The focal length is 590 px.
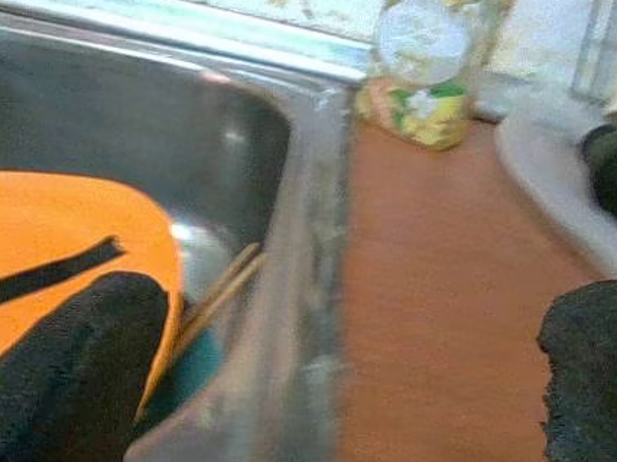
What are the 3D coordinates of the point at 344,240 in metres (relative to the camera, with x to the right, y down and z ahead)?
(0.017, 0.005, 0.276)

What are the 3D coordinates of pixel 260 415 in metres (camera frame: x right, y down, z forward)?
(-0.014, 0.052, 0.163)

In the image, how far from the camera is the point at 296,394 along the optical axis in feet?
0.568

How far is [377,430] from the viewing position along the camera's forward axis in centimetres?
17.6

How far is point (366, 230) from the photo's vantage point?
29.0 cm

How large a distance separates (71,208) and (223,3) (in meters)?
0.256

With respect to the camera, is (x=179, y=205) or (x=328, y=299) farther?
(x=179, y=205)

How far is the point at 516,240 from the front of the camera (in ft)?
1.014

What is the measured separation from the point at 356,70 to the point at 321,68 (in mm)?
29

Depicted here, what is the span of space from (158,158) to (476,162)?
24.6cm

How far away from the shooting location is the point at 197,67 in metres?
0.446

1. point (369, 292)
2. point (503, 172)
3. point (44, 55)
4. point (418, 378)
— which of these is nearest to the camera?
point (418, 378)

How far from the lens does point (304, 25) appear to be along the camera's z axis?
511 mm

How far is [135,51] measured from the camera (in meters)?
0.450

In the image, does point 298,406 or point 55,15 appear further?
point 55,15

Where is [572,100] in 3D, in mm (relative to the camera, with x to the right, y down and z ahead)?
(217, -107, 476)

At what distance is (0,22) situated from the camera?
1.498 ft

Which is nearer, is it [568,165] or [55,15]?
[568,165]

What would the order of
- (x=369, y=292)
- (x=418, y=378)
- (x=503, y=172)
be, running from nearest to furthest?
(x=418, y=378)
(x=369, y=292)
(x=503, y=172)

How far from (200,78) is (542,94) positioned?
0.278m

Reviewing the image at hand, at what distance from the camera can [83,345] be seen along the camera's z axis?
0.074 metres

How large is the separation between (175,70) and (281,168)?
16.2cm

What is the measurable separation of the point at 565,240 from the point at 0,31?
0.433m
